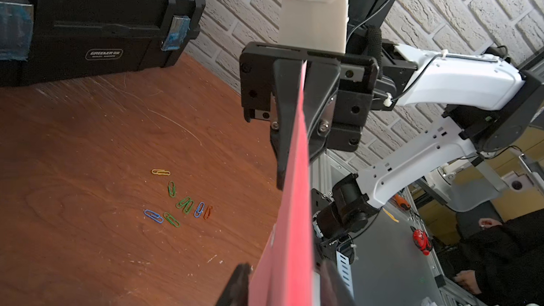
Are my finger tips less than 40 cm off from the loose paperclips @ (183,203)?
yes
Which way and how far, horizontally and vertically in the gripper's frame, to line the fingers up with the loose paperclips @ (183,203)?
left by 16.1 cm, down by 19.2 cm
